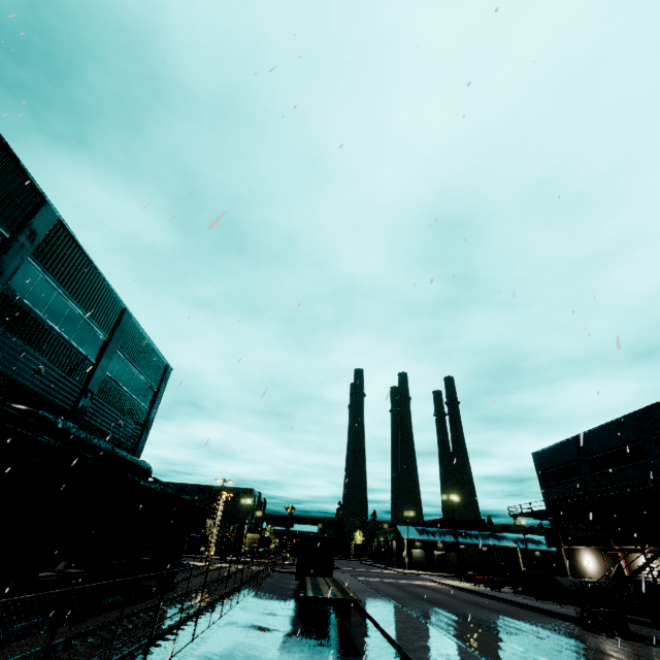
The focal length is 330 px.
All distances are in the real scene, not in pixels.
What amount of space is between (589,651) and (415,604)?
480 inches

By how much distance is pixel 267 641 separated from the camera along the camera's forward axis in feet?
40.4

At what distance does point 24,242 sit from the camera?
1389cm

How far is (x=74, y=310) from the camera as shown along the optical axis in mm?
17484

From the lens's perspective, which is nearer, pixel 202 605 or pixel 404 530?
pixel 202 605

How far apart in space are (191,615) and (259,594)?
1246cm

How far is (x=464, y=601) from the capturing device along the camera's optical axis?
27.4 meters

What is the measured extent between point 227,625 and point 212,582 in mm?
12911

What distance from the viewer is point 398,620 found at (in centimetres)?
1620

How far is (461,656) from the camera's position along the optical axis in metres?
11.0

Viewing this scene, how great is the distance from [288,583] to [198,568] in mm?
10060

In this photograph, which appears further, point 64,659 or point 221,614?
point 221,614

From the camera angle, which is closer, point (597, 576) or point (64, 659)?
point (64, 659)

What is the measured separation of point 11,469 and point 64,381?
9.82 m

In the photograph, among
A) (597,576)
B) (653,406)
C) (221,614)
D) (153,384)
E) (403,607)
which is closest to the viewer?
(221,614)

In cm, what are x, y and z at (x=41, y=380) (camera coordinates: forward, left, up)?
(1564, 1366, -237)

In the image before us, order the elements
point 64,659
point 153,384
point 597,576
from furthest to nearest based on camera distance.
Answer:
point 597,576 > point 153,384 > point 64,659

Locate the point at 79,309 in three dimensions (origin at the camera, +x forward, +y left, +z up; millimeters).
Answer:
(17672, 13392, 1077)

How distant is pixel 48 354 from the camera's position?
52.2 feet

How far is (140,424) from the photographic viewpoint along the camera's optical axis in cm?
2489

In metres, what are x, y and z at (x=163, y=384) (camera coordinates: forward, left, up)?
(27.50, 13.88, -4.51)

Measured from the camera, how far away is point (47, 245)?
50.3ft

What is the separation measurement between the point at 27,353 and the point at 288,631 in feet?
55.7
